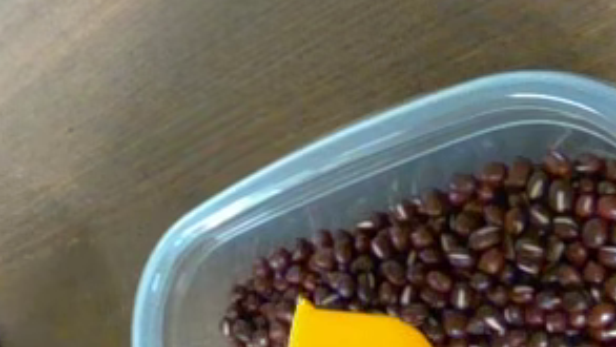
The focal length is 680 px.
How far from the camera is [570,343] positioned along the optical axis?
161mm

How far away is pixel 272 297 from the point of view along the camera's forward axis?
211 mm

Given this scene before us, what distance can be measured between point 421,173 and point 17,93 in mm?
309

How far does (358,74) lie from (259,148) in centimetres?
5.3

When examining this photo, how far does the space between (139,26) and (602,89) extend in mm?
258

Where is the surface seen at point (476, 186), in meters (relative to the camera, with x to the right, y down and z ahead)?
(0.043, 0.003, 0.177)

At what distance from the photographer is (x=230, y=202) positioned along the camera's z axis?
18.9 cm

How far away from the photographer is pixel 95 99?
0.357m

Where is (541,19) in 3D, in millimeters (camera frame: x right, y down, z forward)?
(72, -47, 216)

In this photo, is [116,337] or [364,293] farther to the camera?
[116,337]

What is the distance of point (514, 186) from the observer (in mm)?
170

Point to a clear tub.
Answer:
(469, 118)

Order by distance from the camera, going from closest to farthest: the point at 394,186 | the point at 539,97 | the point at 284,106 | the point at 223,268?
the point at 539,97 < the point at 394,186 < the point at 223,268 < the point at 284,106

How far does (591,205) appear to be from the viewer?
160 millimetres

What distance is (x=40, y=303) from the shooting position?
0.370 meters

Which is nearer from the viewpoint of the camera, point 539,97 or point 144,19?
point 539,97

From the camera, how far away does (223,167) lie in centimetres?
29.4

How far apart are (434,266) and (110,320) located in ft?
0.668
